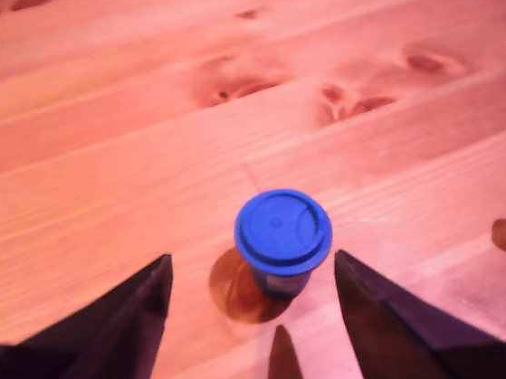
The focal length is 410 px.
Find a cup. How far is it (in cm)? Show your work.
Pixel: (283, 232)
Opposite edges: (239, 211), (317, 266)
Size in the image = √((317 - 239)² + (266 - 211)²) = 95 px
Actual size ≈ 3.5 cm
Depth = focal length × actual size / size in the image = 410 × 3.5 / 95 = 15.1 cm
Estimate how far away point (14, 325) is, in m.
0.178
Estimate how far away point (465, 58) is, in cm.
27.1
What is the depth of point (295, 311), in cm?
17.3
